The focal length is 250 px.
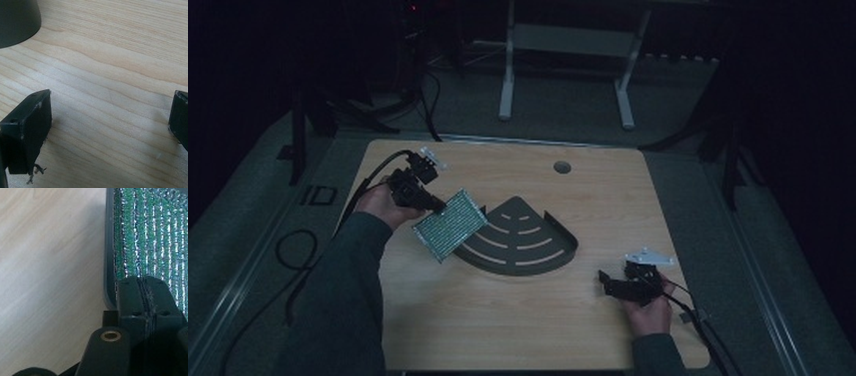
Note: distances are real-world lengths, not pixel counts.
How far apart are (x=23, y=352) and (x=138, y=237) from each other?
167 millimetres

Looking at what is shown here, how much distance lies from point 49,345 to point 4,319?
0.050 metres

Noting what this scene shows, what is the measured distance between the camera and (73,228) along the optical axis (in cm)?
25.8

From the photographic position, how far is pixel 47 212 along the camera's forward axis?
26.1 centimetres

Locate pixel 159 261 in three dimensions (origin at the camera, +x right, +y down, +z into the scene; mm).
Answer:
(39, -12, 144)

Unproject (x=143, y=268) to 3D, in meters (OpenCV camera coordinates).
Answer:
(0.028, -0.007, 0.134)

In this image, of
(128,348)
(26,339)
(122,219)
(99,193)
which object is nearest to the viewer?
(128,348)

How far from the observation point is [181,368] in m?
0.071

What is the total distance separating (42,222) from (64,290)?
2.97 inches

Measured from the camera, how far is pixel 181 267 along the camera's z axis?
0.156 metres

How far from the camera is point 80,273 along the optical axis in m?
0.250

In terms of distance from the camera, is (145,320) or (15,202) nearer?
(145,320)

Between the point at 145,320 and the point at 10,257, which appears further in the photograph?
the point at 10,257

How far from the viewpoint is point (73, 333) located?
0.240 metres

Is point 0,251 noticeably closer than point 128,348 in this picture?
No

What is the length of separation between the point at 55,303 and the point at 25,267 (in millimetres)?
48

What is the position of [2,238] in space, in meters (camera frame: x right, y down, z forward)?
(-0.091, -0.044, 0.258)

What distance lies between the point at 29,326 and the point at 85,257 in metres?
0.087

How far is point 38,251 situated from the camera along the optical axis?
254 millimetres

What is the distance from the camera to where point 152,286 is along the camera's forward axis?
10.5 cm

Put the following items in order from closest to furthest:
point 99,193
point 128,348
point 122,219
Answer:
point 128,348 → point 122,219 → point 99,193

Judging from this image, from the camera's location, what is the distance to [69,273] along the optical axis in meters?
0.250

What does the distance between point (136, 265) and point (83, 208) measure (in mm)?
151
